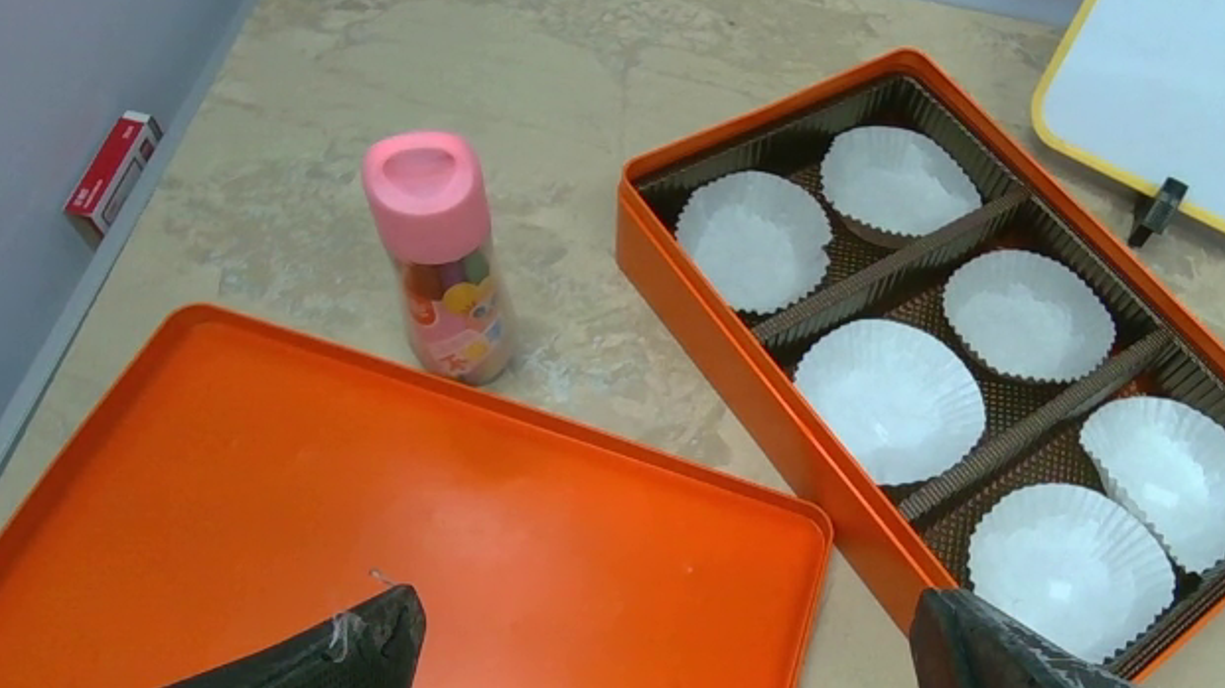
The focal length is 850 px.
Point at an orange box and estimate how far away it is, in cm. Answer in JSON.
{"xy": [900, 525], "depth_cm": 33.8}
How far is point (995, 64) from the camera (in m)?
0.561
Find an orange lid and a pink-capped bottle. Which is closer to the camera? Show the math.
Orange lid: at (279, 474), depth ≈ 37.1 cm
Pink-capped bottle: at (425, 180), depth ≈ 30.2 cm
Comparison: 30.2 < 37.1
Closer to the camera: pink-capped bottle
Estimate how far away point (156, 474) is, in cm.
36.4
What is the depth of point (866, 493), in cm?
34.6
